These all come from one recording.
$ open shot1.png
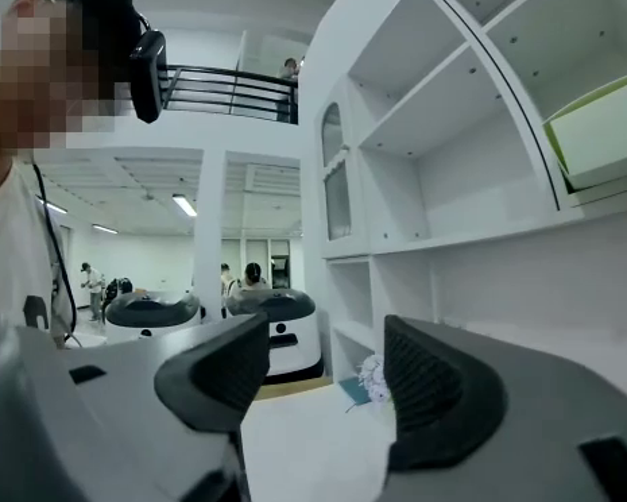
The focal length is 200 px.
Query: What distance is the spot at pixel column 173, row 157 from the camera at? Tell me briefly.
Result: Maybe 180.9 cm.
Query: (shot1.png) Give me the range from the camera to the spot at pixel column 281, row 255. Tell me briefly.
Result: 551.3 cm from the camera.
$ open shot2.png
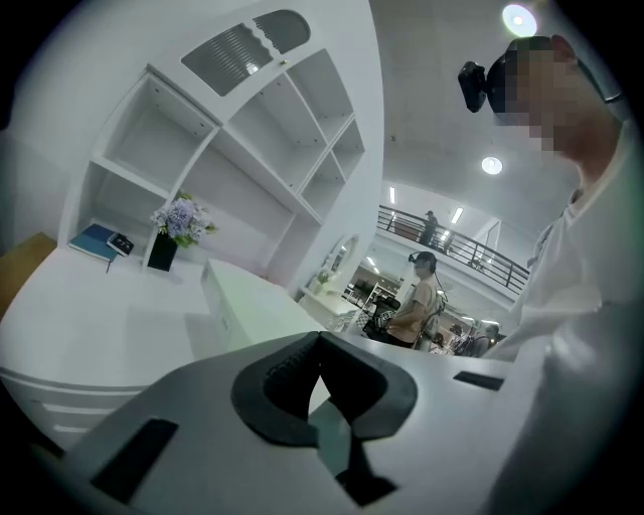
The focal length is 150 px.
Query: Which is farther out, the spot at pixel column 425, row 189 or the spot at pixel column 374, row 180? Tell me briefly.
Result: Farther: the spot at pixel column 425, row 189
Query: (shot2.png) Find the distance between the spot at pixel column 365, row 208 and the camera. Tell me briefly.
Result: 186.6 cm or so.
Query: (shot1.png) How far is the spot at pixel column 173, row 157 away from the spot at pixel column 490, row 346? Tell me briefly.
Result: Somewhere around 255.0 cm.
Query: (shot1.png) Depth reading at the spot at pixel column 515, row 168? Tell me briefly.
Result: Depth: 32.0 cm.
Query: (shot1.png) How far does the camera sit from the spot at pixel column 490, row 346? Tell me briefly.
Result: Close to 5.0 cm.
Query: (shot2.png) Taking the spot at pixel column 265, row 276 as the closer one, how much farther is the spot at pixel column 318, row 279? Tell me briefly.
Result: 46.4 cm.
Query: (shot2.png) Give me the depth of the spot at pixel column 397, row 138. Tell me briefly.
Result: About 373.9 cm.
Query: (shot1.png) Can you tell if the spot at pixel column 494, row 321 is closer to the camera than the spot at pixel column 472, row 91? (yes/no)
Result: no
